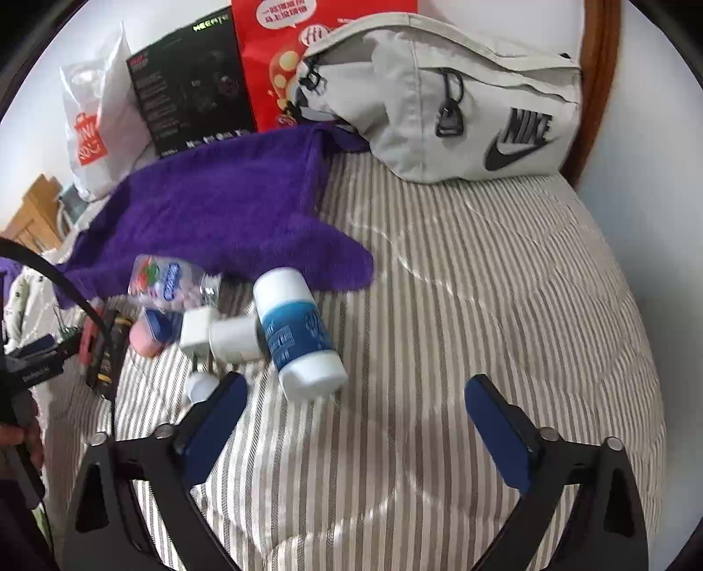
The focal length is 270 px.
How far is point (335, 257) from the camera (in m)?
0.184
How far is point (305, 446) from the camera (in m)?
0.136
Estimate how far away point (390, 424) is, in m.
0.143
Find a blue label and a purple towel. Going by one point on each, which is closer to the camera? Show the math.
Blue label: pixel (294, 330), depth ≈ 14.0 cm
Purple towel: pixel (230, 207), depth ≈ 24.9 cm
Depths: 14.0 < 24.9
Answer: blue label
